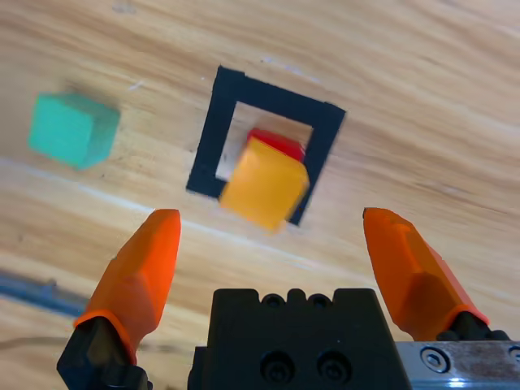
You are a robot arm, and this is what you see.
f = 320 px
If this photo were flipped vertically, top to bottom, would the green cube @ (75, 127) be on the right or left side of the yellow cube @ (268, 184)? Left
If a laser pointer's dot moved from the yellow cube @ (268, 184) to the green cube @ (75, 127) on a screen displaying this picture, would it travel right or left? Left
